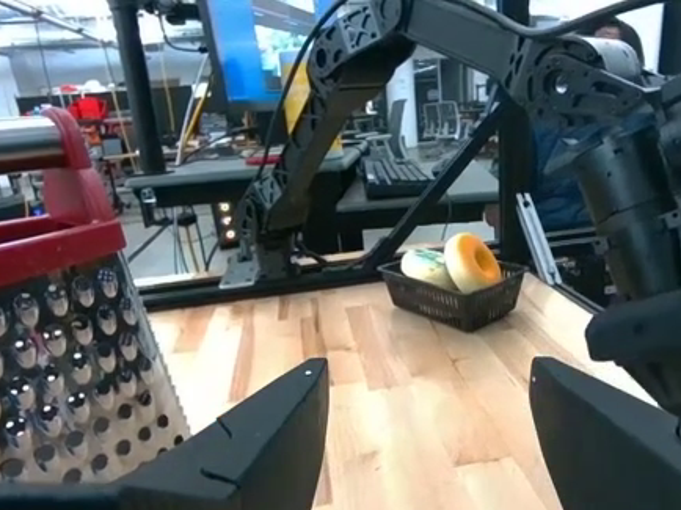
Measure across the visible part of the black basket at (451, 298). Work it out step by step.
Physical size ≈ 15.2 cm
Edge pixels: (391, 298), (517, 298)
Size in the image = 517 - 391 = 126 px
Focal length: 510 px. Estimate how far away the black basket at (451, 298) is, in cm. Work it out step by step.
Distance from the camera = focal length * physical size / size in the image = 510 * 15.2 / 126 = 61.5 cm
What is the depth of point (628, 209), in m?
0.325
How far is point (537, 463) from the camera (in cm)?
35.3
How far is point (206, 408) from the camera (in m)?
0.460
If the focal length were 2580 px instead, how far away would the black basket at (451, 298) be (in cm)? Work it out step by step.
Distance from the camera = focal length * physical size / size in the image = 2580 * 15.2 / 126 = 311.2 cm
